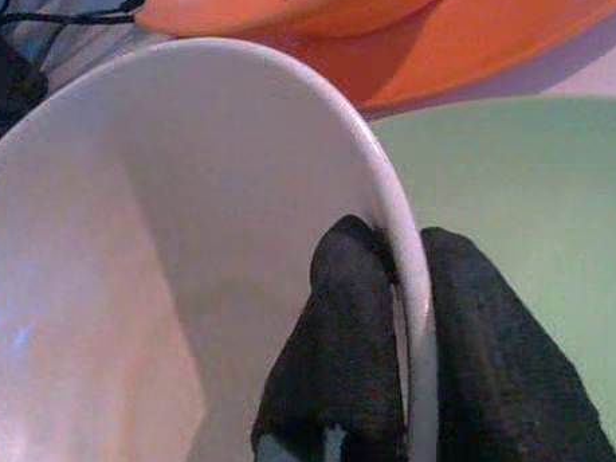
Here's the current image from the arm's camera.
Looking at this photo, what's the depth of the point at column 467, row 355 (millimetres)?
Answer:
61 millimetres, roughly.
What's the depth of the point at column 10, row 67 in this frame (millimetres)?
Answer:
400 millimetres or so.
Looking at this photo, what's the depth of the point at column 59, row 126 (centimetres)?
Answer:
14.8 centimetres, roughly.
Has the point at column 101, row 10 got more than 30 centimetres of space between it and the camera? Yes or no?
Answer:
yes
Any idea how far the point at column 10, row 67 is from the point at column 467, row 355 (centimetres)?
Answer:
~43.1 centimetres
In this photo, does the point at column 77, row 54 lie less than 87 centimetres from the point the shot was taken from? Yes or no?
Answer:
yes
